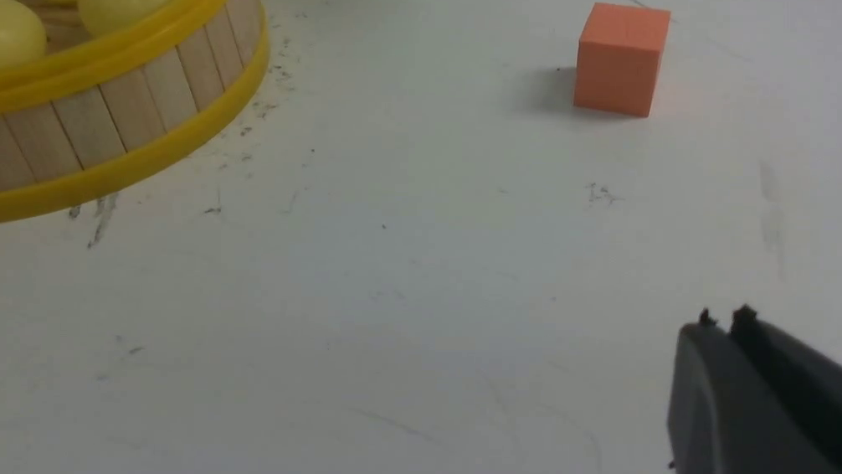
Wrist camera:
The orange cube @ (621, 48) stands 4 cm high.
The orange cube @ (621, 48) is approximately 3 cm in width.
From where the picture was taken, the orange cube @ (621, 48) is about 32 cm away.
